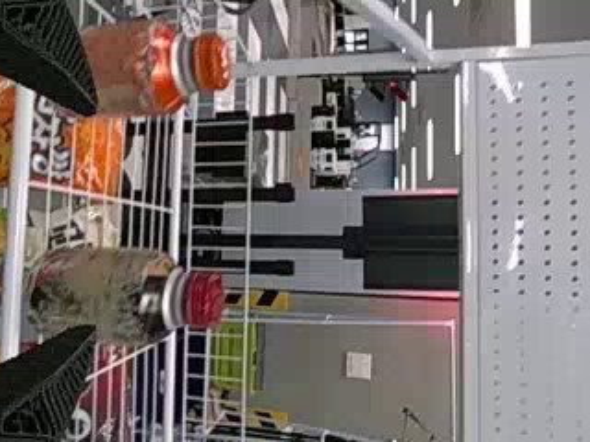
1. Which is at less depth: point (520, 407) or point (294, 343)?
point (520, 407)
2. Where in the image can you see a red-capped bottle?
(111, 293)
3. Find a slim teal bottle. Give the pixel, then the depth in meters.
Not visible.
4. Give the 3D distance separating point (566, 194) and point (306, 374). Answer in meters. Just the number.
1.814
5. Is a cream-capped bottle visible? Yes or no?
No.
